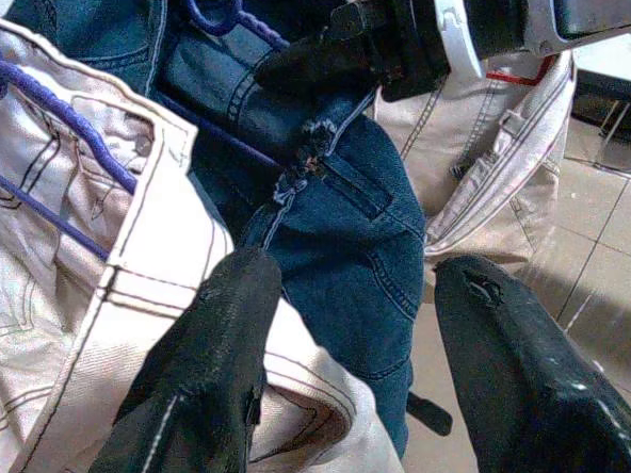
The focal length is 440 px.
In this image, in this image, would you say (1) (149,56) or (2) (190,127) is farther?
(1) (149,56)

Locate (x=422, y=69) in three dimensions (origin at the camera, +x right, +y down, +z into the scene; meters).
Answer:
(0.047, -0.074, 0.192)

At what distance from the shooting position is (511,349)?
2.64 inches

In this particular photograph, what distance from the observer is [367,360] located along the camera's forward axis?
314 mm

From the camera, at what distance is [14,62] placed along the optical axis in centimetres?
18.2

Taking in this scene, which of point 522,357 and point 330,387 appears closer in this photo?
point 522,357

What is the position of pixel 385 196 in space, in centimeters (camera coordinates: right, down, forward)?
(4.2, -2.4, 26.3)

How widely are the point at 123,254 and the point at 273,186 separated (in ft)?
0.534

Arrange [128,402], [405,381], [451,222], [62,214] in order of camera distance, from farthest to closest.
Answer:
[451,222] > [405,381] > [62,214] > [128,402]

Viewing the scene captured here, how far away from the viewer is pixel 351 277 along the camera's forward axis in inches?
11.65

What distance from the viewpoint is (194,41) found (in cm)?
27.0

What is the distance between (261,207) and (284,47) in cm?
9.9

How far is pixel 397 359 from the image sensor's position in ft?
1.064

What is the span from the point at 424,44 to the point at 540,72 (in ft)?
1.081

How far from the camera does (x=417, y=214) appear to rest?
274 millimetres

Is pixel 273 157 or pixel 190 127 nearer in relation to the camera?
pixel 190 127

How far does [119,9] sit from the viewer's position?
24.3 cm

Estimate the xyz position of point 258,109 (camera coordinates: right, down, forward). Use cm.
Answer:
(-3.4, -7.6, 26.1)

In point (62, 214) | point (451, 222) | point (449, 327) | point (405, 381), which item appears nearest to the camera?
point (449, 327)

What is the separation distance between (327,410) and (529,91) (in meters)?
0.432

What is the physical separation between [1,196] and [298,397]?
0.185 meters

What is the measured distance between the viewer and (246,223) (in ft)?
0.975

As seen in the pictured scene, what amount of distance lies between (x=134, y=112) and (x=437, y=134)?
41.8 cm
